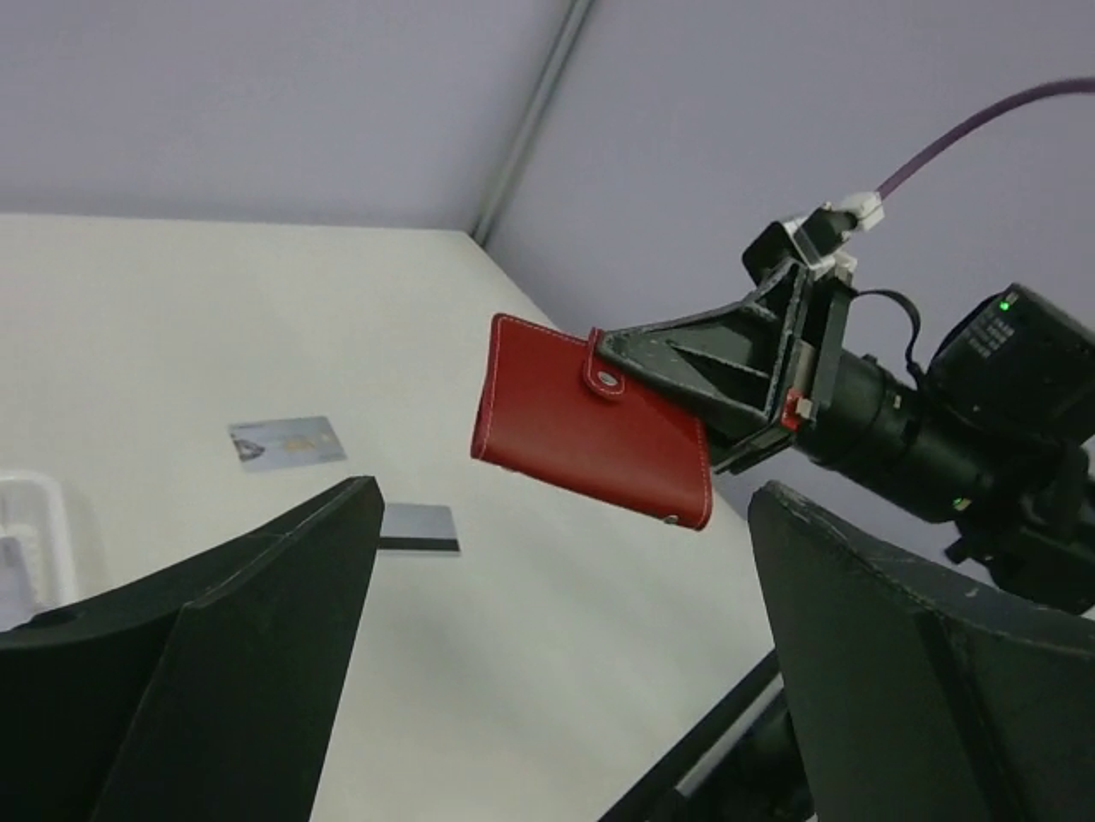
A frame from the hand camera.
(1) Moving at the same steady speed straight from the camera, which could the gripper reach last, the grey credit card located at (276, 444) or the red wallet located at (565, 420)?
Solution: the grey credit card
(2) Does the red wallet located at (565, 420) sit sideways between the grey credit card located at (276, 444) and the image's right edge?
Solution: yes
(3) If the grey credit card located at (276, 444) were pushed directly away from the centre of the photo, which way would it move in the image, right or left?
Solution: left
(4) When rendering a z-buffer whose values increase with distance from the camera, which has the larger value, the grey credit card located at (276, 444) or the red wallet located at (565, 420)?
Solution: the grey credit card
